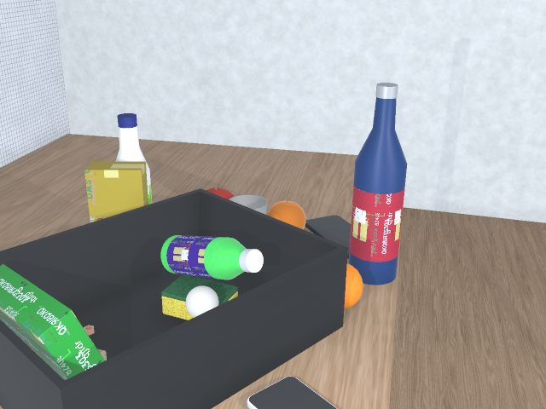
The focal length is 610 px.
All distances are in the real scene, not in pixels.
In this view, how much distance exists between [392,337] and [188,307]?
272mm

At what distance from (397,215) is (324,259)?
0.649 ft

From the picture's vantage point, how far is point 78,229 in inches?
32.84

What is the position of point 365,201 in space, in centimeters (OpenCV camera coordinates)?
(13.6, -0.4, 90.0)

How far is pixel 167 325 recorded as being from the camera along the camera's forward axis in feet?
2.715

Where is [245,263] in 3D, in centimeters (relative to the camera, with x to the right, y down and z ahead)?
(-3.5, 7.4, 76.5)

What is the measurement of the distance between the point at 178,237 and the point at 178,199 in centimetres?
9.0

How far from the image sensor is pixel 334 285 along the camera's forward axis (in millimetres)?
795

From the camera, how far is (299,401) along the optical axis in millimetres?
683

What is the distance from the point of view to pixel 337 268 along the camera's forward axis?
2.585 ft

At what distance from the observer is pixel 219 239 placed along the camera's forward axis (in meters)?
0.811

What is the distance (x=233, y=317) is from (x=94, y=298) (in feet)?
1.007

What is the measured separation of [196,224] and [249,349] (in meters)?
0.331

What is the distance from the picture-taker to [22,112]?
1501 mm

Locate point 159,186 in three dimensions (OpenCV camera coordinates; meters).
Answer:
(-0.249, -0.040, 1.334)

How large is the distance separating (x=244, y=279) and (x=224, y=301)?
0.127m

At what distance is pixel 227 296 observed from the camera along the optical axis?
0.833 metres

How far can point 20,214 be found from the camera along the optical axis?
118.2 centimetres
